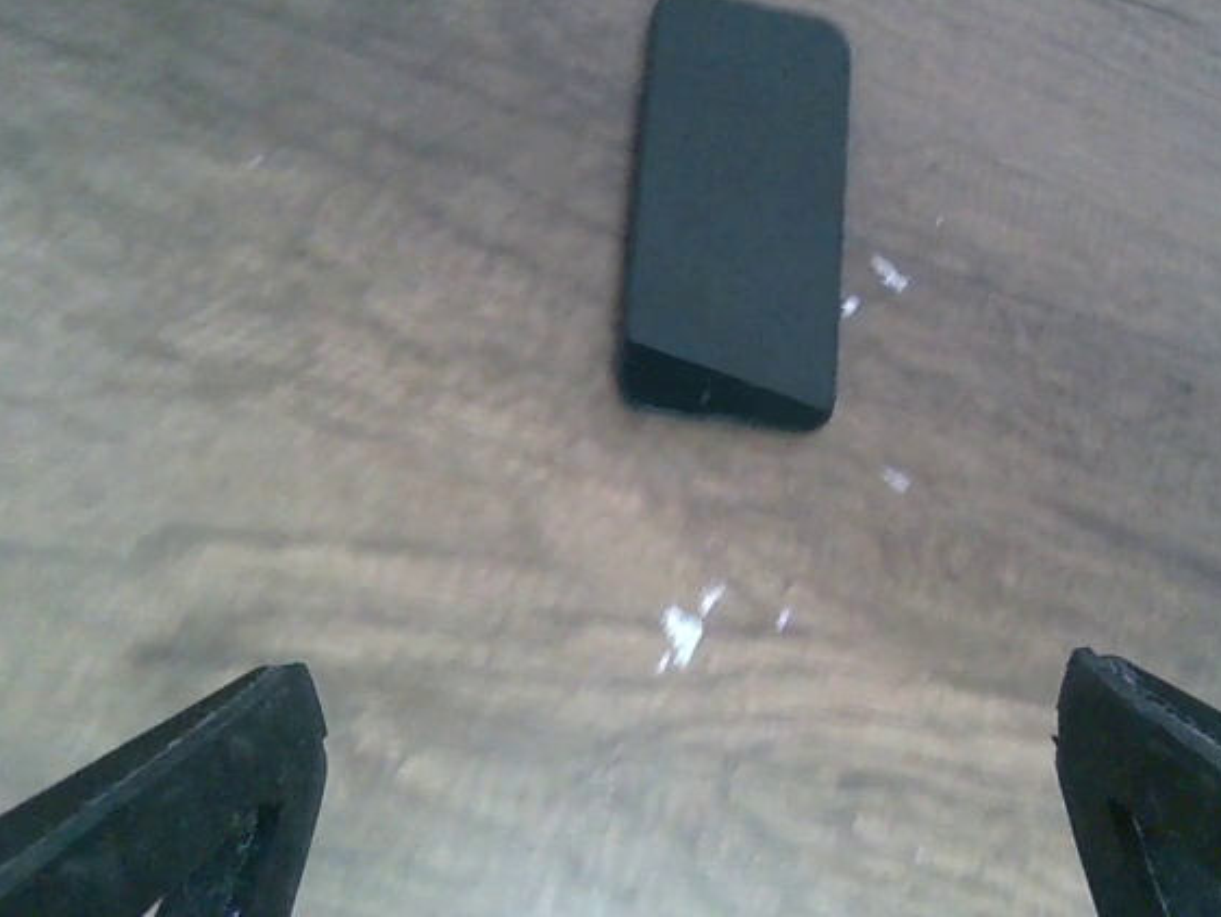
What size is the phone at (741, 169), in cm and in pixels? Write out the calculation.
Actual span ≈ 14.4 cm
Edges: (723, 418), (754, 2)
Span in pixels = √((754 − 723)² + (418 − 2)²) = 417 px
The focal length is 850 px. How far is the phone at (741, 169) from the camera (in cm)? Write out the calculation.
Distance = focal length × actual span / span in pixels = 850 × 14.4 / 417 = 29.4 cm
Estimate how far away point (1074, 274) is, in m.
0.31
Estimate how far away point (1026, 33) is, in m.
0.32
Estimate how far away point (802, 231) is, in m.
0.28
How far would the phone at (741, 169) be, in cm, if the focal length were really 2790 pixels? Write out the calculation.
Distance = focal length × actual span / span in pixels = 2790 × 14.4 / 417 = 96.3 cm
